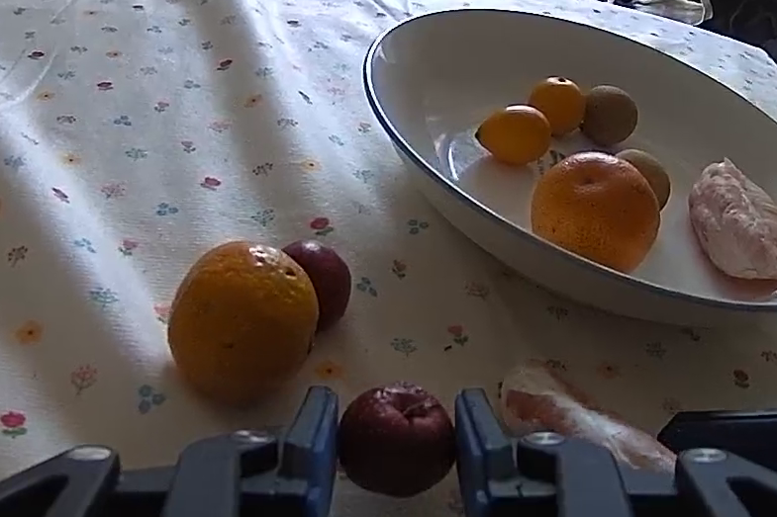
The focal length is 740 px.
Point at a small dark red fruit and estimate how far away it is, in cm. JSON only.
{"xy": [395, 436], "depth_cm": 13.3}
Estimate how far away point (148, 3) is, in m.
0.361
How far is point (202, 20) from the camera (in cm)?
35.2
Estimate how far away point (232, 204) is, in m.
0.246
